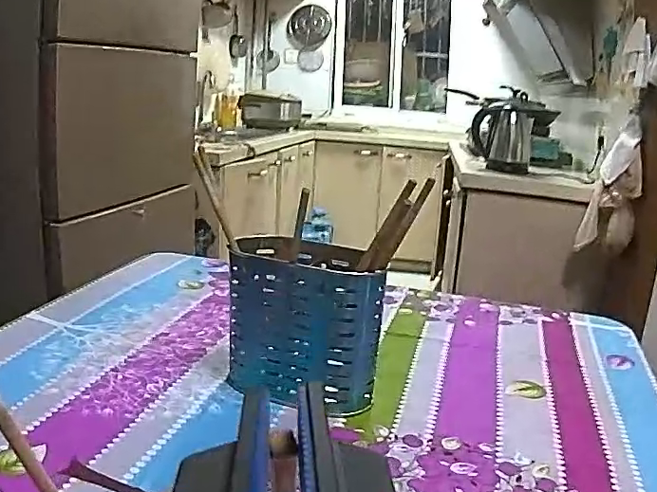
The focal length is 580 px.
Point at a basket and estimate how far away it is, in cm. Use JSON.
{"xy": [305, 319], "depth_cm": 51.5}
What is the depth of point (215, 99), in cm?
307.5
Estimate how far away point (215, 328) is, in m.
0.711
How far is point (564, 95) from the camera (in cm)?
247.7
